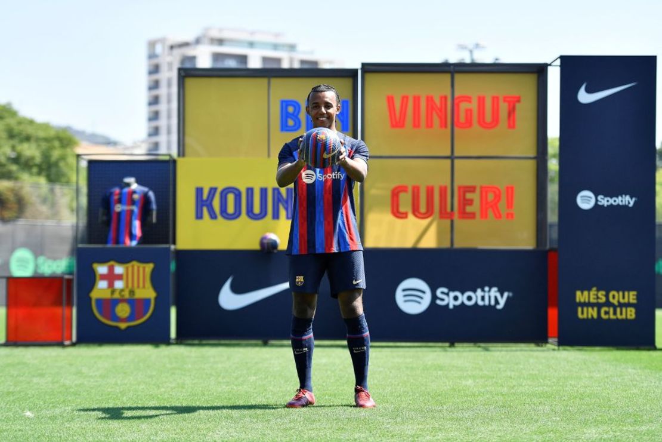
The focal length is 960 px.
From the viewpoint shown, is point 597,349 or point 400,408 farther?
point 597,349

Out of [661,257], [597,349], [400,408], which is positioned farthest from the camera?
[661,257]

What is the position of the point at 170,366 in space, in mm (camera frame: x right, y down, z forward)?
(-1437, 1303, 8648)

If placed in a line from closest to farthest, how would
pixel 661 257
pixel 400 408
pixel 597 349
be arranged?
pixel 400 408
pixel 597 349
pixel 661 257

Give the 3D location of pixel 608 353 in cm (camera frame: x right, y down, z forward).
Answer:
(289, 137, 1002)

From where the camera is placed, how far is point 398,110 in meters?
11.4

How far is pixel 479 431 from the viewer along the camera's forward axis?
4867 millimetres

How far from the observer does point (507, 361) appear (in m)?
9.18

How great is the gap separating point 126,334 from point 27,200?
19782 millimetres

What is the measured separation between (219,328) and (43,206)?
18.5 m

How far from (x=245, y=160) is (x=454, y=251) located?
103 inches

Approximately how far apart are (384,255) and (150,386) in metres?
4.42

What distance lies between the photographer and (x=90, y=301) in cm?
1102

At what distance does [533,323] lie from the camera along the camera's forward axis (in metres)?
11.0

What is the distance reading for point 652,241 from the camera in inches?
412

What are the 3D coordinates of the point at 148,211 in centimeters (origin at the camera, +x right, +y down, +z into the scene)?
(-229, -12, 1208)

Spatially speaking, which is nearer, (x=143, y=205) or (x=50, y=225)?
(x=143, y=205)

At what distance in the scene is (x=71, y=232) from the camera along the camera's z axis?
2559 centimetres

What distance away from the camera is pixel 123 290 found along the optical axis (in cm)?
1102

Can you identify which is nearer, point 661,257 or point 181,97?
point 181,97

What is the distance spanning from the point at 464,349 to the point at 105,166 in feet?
17.1

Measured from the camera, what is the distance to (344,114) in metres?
11.3

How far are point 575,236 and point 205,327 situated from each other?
14.1ft
